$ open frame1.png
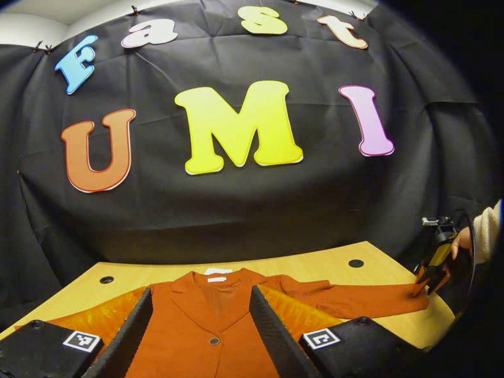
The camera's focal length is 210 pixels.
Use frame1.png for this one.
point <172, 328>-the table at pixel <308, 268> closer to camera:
point <172, 328>
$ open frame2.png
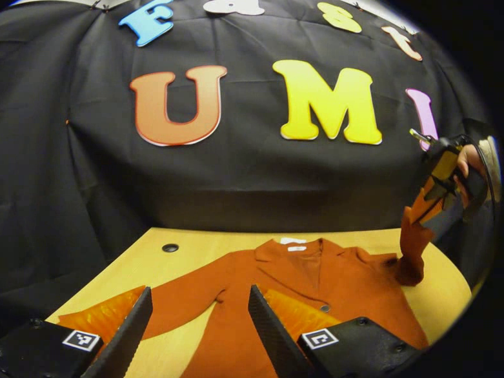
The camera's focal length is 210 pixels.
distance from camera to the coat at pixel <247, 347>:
237 mm
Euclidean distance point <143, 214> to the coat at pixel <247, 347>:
619 mm
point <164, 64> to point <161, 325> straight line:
790 mm
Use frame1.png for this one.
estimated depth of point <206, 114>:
555 mm
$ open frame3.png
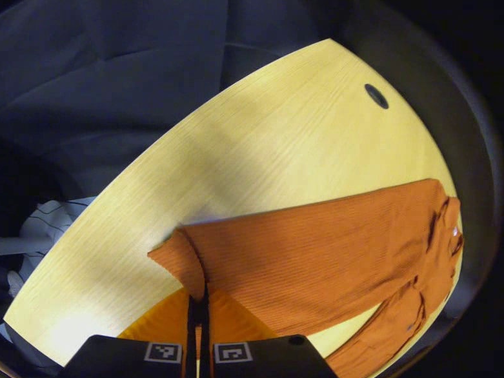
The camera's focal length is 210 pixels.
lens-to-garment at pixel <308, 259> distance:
162 mm
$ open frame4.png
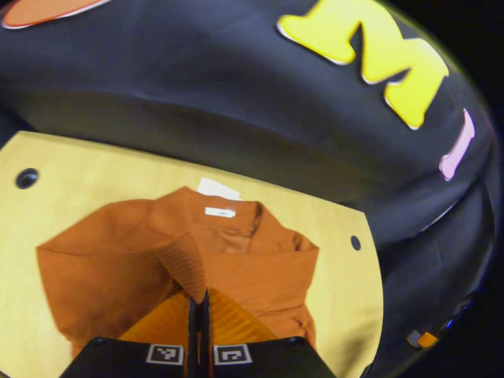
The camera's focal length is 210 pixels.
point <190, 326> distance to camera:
79 mm
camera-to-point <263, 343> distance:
62 mm
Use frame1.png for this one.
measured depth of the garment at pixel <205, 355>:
243 mm
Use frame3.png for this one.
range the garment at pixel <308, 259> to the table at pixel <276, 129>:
128 mm
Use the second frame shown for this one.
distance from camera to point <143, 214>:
669 mm
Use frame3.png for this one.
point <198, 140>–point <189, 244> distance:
90 mm
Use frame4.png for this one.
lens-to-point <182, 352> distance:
51 mm
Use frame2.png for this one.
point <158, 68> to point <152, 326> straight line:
779 mm
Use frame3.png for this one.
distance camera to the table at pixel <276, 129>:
177 mm
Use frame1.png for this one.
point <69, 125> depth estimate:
489 mm
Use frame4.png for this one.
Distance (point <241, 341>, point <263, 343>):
15 mm
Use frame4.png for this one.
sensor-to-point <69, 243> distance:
173 mm
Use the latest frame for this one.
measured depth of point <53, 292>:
122 mm
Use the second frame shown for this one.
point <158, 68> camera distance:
509 mm
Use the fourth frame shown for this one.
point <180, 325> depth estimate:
78 mm
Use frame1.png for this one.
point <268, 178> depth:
584 mm
